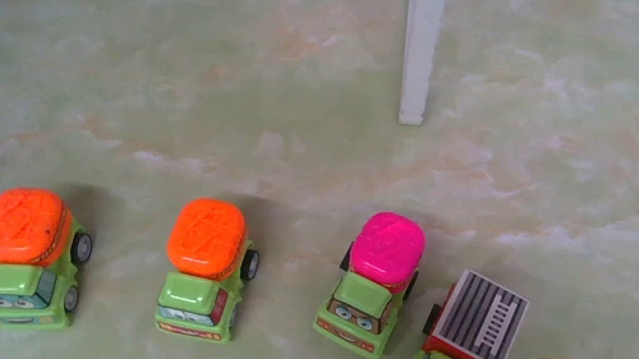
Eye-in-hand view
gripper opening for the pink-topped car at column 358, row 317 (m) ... 0.03
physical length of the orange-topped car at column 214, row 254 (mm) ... 53
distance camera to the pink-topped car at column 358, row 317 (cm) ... 18
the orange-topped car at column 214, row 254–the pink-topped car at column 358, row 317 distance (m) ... 0.06
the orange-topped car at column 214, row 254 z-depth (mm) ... 182
